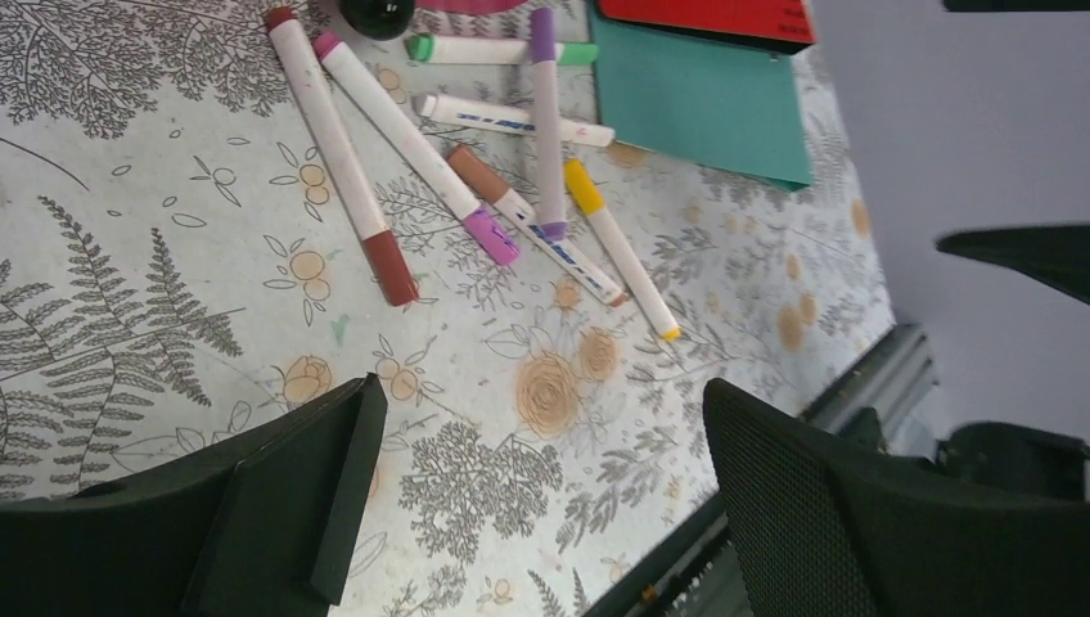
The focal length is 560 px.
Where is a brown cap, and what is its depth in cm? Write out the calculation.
Location: (471, 167)
Edge pixels: (453, 150), (500, 198)
Apparent span = √((500 − 453)² + (198 − 150)²) = 67 px
Actual span ≈ 3.1 cm
Depth = focal length × actual span ÷ apparent span = 560 × 3.1 ÷ 67 = 25.9 cm
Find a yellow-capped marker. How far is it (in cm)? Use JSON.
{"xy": [580, 185], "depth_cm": 30.3}
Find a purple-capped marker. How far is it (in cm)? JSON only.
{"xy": [543, 31], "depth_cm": 28.2}
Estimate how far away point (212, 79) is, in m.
0.199
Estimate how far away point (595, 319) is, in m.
0.308
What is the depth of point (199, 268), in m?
0.188
